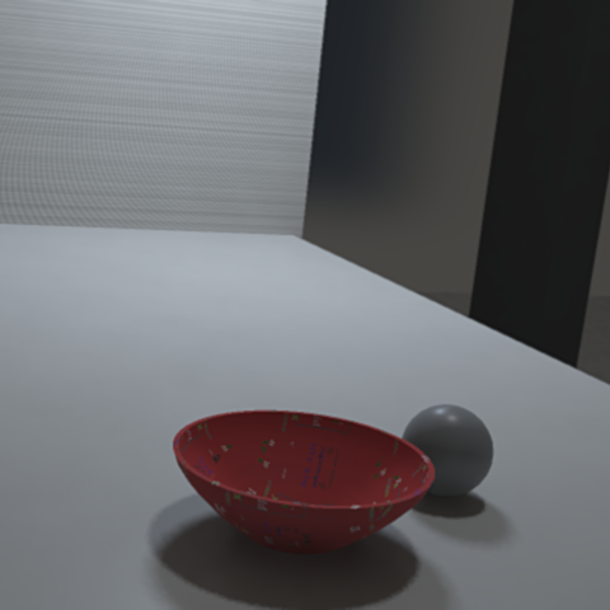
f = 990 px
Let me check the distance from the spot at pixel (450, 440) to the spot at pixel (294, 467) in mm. about 71 millimetres
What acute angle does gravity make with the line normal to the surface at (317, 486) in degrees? about 40 deg
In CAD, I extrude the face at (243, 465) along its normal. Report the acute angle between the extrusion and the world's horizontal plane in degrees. about 47 deg
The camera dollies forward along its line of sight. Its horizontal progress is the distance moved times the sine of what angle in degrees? about 78 deg
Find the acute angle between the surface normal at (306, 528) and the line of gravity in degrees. about 51 deg
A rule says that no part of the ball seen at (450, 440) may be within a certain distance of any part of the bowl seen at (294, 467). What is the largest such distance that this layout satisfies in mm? about 18 millimetres
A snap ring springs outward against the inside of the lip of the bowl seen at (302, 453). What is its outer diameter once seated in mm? about 103 millimetres
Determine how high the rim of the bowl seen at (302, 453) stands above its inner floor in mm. about 32 millimetres
